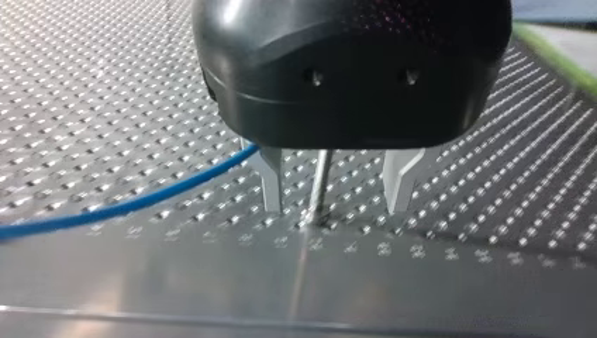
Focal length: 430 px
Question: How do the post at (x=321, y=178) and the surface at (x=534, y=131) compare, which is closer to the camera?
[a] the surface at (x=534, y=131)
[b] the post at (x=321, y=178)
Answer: b

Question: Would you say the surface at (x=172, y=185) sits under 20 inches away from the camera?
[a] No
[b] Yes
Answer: b

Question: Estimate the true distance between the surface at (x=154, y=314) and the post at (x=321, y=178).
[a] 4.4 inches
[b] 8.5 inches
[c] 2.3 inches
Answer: a

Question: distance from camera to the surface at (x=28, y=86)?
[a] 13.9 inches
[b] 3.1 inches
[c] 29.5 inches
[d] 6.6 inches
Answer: a

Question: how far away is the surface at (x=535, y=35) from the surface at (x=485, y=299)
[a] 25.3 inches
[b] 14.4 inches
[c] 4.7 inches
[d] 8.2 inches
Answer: a

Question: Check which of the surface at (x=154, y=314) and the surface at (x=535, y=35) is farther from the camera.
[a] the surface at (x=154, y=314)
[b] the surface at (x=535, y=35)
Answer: b

